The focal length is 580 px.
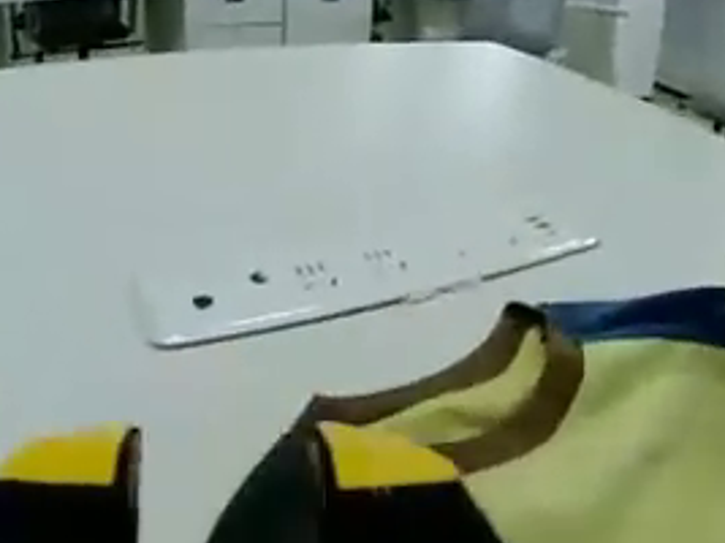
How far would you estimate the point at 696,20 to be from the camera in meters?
4.10

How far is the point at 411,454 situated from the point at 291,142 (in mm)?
407

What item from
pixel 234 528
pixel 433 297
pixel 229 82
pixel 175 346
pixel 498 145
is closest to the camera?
pixel 234 528

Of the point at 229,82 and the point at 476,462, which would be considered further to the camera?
the point at 229,82

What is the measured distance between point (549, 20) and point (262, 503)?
8.612 ft

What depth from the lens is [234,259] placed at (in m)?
0.32

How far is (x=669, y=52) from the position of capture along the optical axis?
4434 millimetres

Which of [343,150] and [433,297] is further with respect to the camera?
[343,150]

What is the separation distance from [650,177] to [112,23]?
2957 mm

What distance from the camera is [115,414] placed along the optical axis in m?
0.21

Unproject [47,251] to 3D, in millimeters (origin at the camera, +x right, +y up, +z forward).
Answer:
(-183, 9, 300)

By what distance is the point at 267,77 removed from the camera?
2.179 ft

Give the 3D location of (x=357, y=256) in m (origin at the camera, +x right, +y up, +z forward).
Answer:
(-0.003, 0.009, 0.338)

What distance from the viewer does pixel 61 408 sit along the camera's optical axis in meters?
0.21

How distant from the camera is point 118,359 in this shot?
237mm

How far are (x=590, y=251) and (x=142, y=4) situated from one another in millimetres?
2678

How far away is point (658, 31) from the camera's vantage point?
12.856 ft

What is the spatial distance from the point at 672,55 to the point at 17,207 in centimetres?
545.4

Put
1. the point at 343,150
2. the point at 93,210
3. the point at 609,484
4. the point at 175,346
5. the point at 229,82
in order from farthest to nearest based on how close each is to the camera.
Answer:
the point at 229,82 → the point at 343,150 → the point at 93,210 → the point at 175,346 → the point at 609,484

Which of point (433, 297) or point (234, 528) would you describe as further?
point (433, 297)

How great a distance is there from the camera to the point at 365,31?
228.1cm

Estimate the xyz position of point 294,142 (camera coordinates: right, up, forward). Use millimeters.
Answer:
(-57, 111, 484)

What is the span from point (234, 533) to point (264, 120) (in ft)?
1.42
